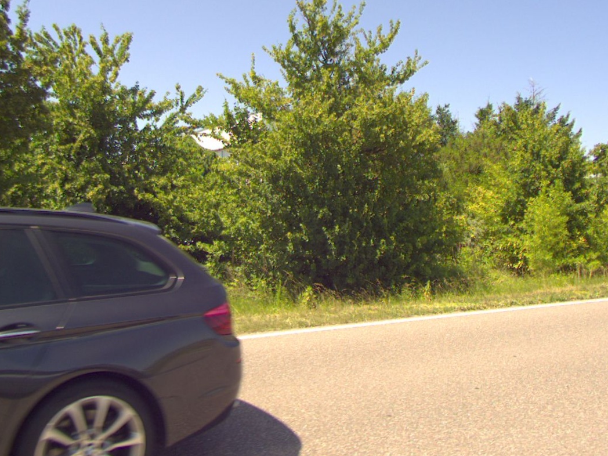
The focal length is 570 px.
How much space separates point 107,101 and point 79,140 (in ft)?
5.00

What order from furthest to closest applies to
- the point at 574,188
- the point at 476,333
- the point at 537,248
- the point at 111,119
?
the point at 574,188 > the point at 537,248 > the point at 111,119 > the point at 476,333

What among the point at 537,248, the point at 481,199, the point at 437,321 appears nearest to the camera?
the point at 437,321

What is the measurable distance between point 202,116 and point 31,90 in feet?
26.1

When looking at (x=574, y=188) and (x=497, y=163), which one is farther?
(x=497, y=163)

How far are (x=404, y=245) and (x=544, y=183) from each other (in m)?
7.82

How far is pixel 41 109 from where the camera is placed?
9.66 m

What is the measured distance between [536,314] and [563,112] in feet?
109

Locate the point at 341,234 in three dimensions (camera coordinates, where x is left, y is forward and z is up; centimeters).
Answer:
(-78, 1274, -13)

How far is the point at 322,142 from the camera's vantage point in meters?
13.6

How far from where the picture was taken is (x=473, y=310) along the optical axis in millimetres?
9211

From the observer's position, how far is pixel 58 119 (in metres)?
13.2

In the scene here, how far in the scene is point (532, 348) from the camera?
676 centimetres

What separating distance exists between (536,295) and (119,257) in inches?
372

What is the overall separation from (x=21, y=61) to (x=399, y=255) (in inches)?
354

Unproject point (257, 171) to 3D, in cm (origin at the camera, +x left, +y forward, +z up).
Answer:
(104, 1252, 121)

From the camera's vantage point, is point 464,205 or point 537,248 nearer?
point 537,248

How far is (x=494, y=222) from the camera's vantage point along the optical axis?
816 inches

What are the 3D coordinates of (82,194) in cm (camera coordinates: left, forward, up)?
(605, 1497, 88)

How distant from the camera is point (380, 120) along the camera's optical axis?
12.7 m

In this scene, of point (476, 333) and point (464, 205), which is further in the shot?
point (464, 205)

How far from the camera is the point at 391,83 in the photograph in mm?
13228

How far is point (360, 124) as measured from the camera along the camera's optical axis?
1271cm
